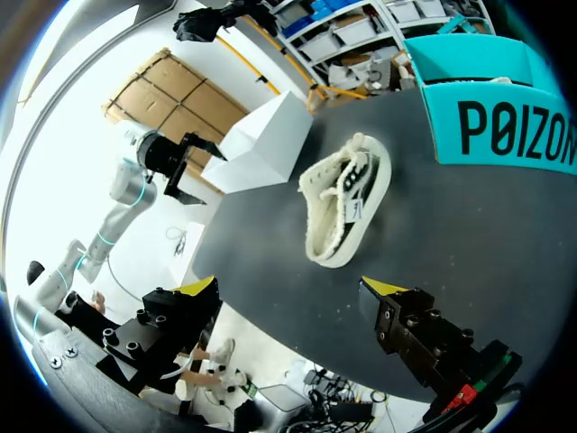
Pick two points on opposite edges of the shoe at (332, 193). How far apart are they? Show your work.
Real span ≈ 13.9 cm
Edges: (299, 177), (373, 214)
Span in pixels = √((373 − 299)² + (214 − 177)²) = 83 px
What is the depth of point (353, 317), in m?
0.242
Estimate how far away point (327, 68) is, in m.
2.005
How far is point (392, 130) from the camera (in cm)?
36.1
